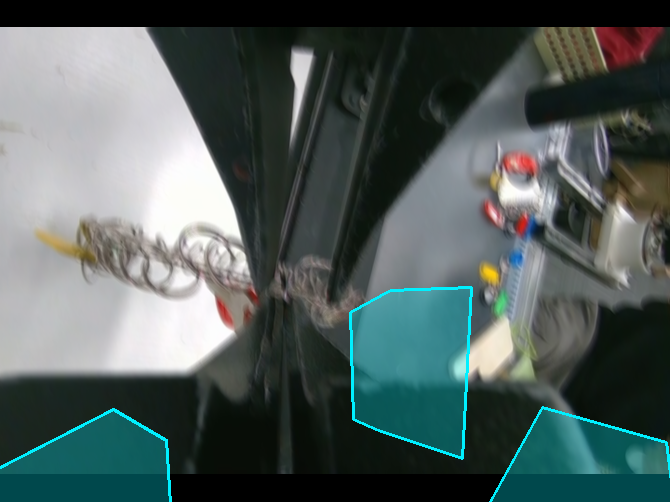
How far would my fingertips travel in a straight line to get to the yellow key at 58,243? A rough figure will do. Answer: 0.23m
